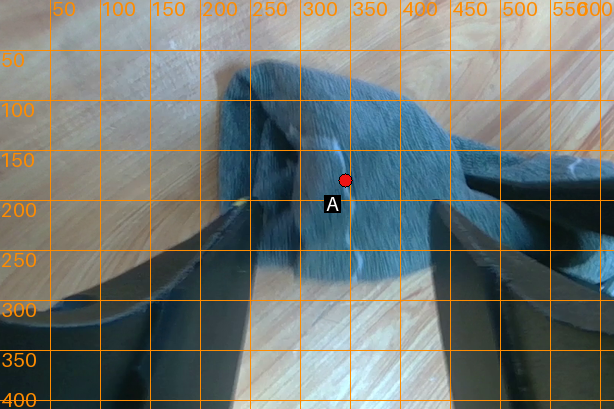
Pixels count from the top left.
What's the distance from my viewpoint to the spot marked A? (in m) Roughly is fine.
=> 0.15 m
